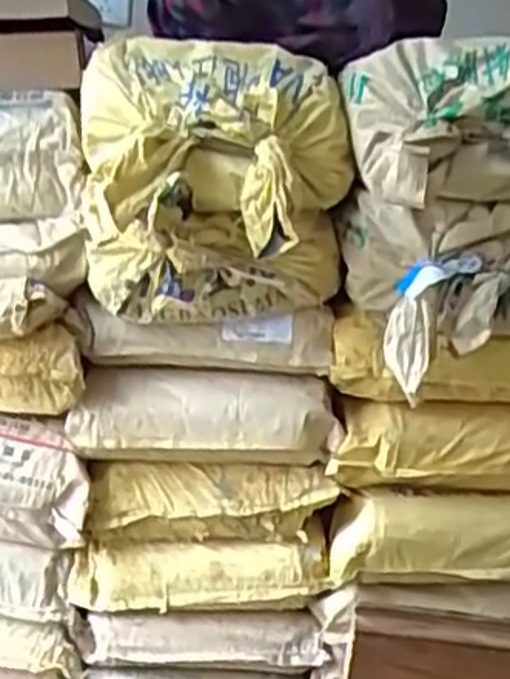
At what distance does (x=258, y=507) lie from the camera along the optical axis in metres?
1.402

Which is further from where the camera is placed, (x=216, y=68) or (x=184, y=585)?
(x=184, y=585)

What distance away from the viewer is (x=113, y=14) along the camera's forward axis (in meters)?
1.604

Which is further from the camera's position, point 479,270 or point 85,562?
point 85,562

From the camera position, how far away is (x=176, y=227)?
117.3 centimetres

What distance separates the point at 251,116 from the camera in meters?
1.237

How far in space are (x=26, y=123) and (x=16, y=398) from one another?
1.228ft

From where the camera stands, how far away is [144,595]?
141.6cm

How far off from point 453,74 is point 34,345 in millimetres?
665

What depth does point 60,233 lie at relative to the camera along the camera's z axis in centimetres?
130.6

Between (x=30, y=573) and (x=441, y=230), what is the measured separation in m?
0.797

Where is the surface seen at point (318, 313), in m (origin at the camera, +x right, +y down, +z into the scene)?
(0.090, -0.035, 1.335)

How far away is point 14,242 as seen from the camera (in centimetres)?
130.7

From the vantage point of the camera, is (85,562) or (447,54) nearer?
(447,54)

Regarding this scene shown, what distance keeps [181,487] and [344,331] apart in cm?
34.2

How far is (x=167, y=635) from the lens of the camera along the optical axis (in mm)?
1419

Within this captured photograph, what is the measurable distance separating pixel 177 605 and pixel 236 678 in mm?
157

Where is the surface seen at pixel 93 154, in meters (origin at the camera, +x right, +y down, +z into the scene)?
(-0.216, -0.242, 1.269)

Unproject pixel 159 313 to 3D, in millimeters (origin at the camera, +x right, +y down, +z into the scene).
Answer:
(-135, -35, 1313)

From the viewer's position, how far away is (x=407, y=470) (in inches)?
52.72

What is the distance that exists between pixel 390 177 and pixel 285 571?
60.0 cm
